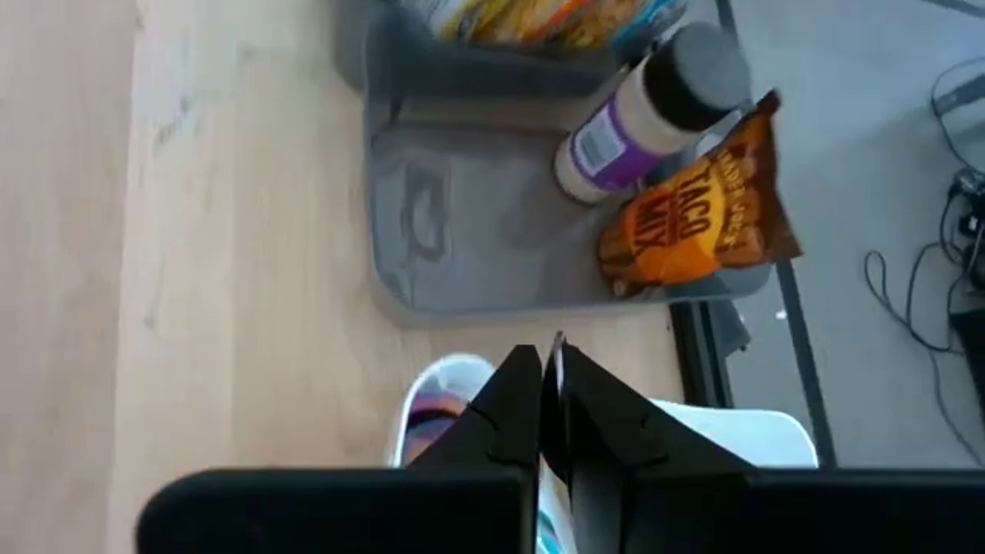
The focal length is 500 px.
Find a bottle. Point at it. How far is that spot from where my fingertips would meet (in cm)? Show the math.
Where the fingertips would meet: at (542, 364), depth ≈ 10.9 cm
Bottle: at (685, 86), depth ≈ 21.7 cm
Forward = object depth - fingertip depth = 21.7 - 10.9 = 10.8 cm
Right of the fingertips ≈ 7.4 cm
Down from the fingertips ≈ -10.4 cm
Straight-line distance = √(forward² + right² + down²) = √(10.8² + 7.4² + (-10.4)²) = 16.7 cm
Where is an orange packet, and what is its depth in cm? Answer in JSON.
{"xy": [705, 223], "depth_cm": 23.4}
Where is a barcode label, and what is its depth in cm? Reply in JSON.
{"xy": [601, 146], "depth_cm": 27.2}
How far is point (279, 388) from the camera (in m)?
0.232
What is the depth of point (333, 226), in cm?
26.0
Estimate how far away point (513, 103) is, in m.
0.302
